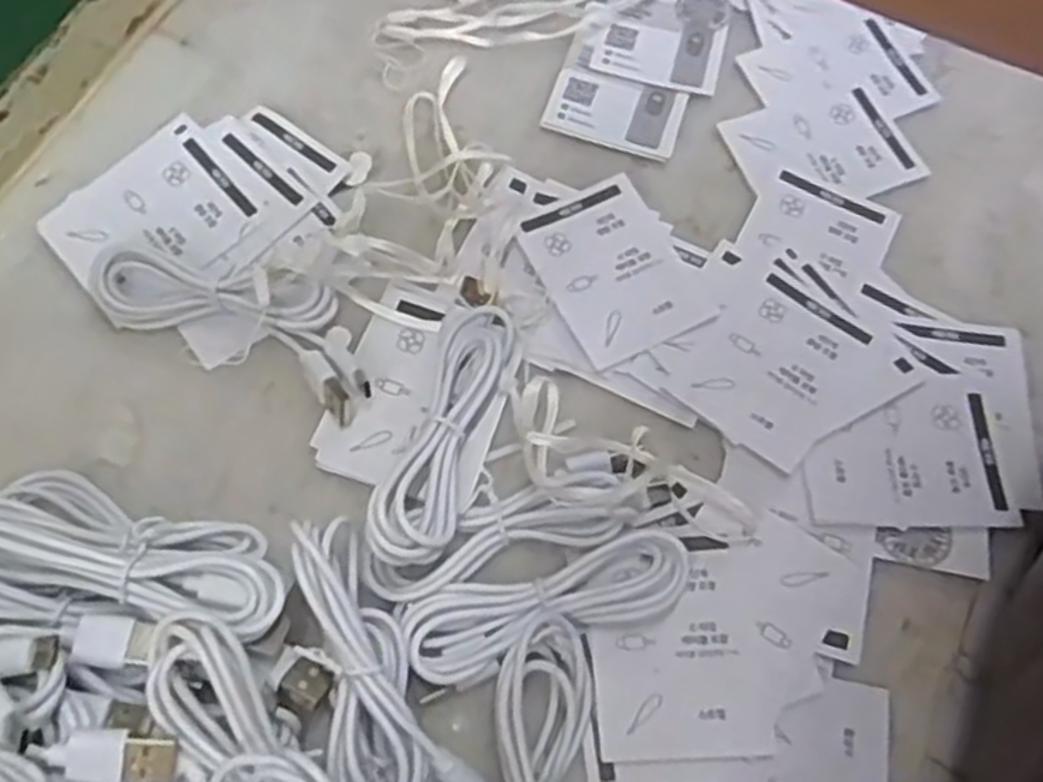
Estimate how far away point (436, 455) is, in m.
0.299
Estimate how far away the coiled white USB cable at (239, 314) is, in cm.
33.4
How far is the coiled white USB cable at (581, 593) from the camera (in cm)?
29.7
